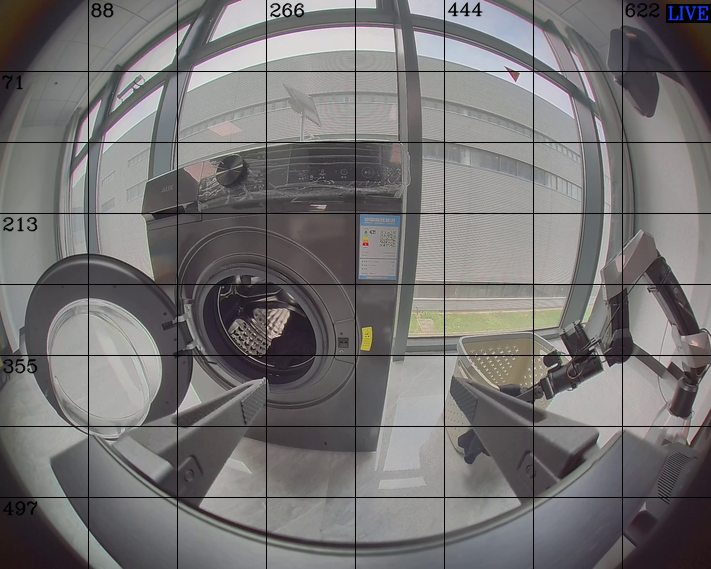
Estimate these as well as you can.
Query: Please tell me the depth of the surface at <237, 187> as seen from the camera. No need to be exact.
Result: around 28 cm
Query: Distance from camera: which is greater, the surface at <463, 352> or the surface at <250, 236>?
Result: the surface at <463, 352>
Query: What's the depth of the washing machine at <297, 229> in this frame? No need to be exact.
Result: around 31 cm
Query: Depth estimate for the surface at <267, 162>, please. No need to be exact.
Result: around 27 cm
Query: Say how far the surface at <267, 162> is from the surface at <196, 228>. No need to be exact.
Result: around 20 cm
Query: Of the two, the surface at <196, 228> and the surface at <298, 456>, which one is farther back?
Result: the surface at <298, 456>
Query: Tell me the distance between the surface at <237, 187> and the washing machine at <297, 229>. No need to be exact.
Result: around 13 cm
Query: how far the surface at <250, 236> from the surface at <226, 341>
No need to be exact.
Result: around 32 cm
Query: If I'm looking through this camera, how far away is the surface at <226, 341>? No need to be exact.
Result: around 46 cm
